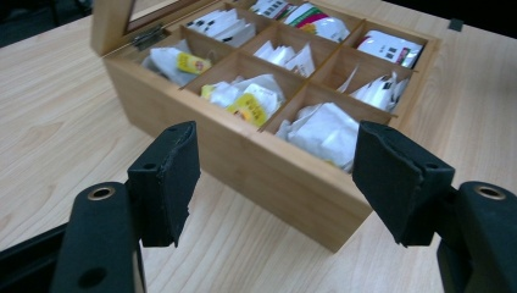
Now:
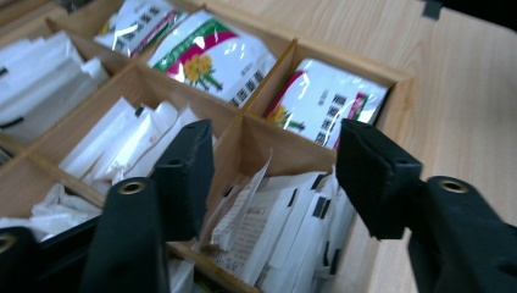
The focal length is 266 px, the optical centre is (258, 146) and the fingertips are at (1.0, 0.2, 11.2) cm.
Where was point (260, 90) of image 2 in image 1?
[345, 41]
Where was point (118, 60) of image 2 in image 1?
[265, 23]
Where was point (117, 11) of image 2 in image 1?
[255, 3]
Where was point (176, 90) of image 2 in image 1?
[299, 37]
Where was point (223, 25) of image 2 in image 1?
[321, 10]
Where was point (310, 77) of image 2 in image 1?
[374, 39]
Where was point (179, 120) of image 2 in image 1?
[301, 53]
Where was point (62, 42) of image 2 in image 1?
[234, 13]
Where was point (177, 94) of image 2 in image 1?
[299, 39]
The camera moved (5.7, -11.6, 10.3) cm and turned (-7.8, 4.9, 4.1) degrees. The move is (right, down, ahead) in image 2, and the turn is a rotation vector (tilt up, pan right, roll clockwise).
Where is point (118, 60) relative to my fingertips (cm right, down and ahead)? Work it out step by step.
In image 1: (265, 23)
Lens distortion: small
Without the rotation = (265, 23) rotated by (7.8, -4.9, -4.1) degrees = (231, -24)
Shift in x = 231 - 118 = 113 px
Pixels from centre = 231 - 258 = -27 px
Depth = (focal length × move right - pixels from centre × move ahead) / shift = (266 × 5.7 - (-27) × 10.3) / 113 = (1516.2 - (-278.1)) / 113 = 1794.3 / 113 = 15.9 cm
Right of the camera = (x - centre x) × depth / focal length = (118 - 258) × 15.9 / 266 = -8.4 cm
Down from the camera = (y - centre y) × depth / focal length = (60 - 146) × 15.9 / 266 = -5.1 cm
Offset = (right, down, depth) - fingertips = (-8.4, -5.1, 15.9) - (1.0, 0.2, 11.2) = (-9.4, -5.3, 4.7) cm
Would the fingertips close on that exact spot? no
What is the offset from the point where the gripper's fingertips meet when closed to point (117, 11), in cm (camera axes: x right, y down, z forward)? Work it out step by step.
In image 1: (255, 3)
Lens distortion: small
Without the rotation = (255, 3) rotated by (7.8, -4.9, -4.1) degrees = (218, -47)
Shift in x = 218 - 117 = 101 px
Pixels from centre = 218 - 258 = -40 px
Depth = (focal length × move right - pixels from centre × move ahead) / shift = (266 × 5.7 - (-40) × 10.3) / 101 = (1516.2 - (-412)) / 101 = 1928.2 / 101 = 19.1 cm
Right of the camera ≈ -10.3 cm
Down from the camera ≈ -9.8 cm
Offset = (right, down, depth) - fingertips = (-10.3, -9.8, 19.1) - (1.0, 0.2, 11.2) = (-11.3, -10.0, 7.9) cm
Would the fingertips close on that exact spot? no
